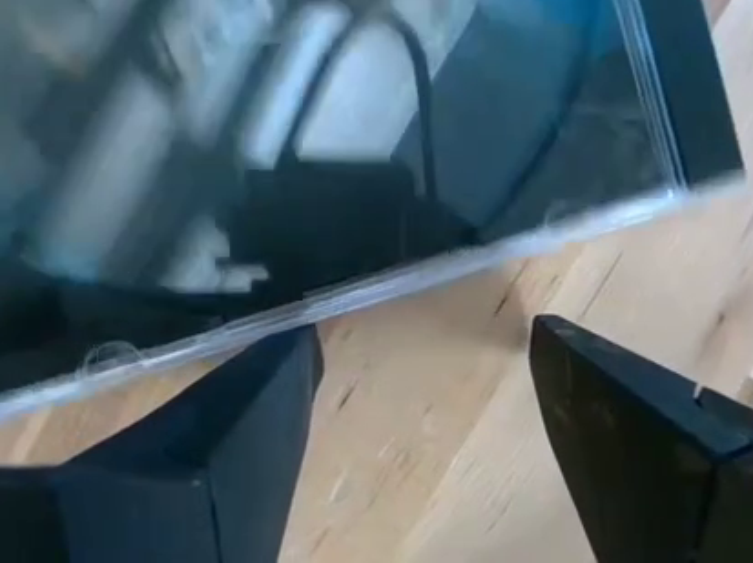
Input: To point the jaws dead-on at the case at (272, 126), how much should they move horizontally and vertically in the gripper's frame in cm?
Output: 2.7 cm to the left; 3.8 cm up
